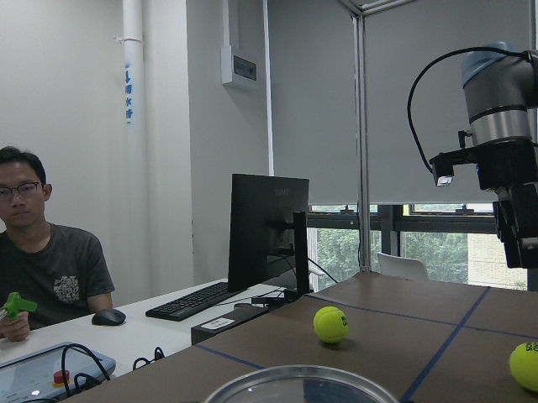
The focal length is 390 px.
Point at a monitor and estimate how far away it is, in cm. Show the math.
Pixel: (270, 205)
Edges: (268, 280), (272, 176)
Size in the image = sqrt((272 - 268)^2 + (280 - 176)^2) = 104 px
Actual size: about 32.1 cm
Distance = focal length * actual size / size in the image = 390 * 32.1 / 104 = 120.4 cm
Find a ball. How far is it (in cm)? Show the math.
Pixel: (331, 327)
Edges: (331, 306), (331, 342)
Size in the image = 342 - 306 = 36 px
Actual size: about 6.6 cm
Distance = focal length * actual size / size in the image = 390 * 6.6 / 36 = 71.5 cm
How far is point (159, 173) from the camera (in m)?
2.529
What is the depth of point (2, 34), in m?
2.093
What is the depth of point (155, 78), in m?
2.514
